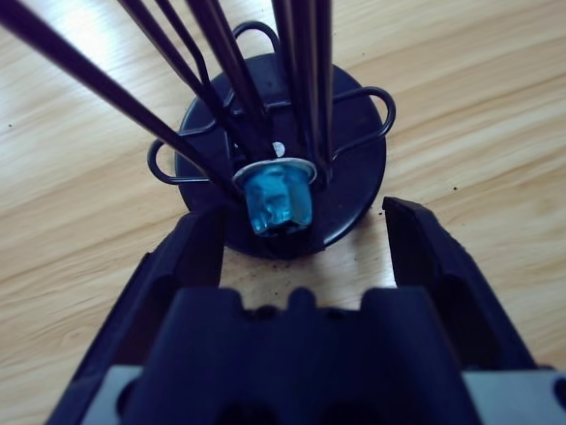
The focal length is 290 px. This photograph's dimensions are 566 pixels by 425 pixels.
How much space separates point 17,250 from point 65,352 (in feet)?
0.217

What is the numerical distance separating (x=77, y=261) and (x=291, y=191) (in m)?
0.133

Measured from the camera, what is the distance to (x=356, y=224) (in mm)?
142

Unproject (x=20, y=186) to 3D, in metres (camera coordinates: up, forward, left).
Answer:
(0.015, 0.178, 0.156)

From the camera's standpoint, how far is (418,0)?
0.162 m

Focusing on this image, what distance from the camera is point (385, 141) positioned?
146 millimetres

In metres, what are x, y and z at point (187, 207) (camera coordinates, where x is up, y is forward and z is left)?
(0.002, 0.156, 0.051)

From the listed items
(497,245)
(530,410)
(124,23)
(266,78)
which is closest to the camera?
(530,410)

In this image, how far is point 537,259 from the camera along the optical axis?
0.132 m

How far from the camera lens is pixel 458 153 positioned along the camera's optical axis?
5.72 inches

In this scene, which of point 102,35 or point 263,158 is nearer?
point 263,158

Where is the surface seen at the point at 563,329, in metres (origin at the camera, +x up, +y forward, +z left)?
(-0.056, 0.125, -0.134)

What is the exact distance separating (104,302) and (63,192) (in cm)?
6.9

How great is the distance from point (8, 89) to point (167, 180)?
146mm

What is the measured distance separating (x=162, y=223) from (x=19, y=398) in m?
0.126

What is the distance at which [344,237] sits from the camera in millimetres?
146

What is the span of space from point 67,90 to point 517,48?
262mm

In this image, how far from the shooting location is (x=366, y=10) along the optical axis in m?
0.165

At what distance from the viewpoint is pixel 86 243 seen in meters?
0.166

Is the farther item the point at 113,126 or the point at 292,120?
the point at 113,126

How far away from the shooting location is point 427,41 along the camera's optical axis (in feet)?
0.515

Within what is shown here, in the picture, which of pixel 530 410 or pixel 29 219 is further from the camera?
pixel 29 219

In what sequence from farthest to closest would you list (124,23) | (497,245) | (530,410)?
(124,23), (497,245), (530,410)
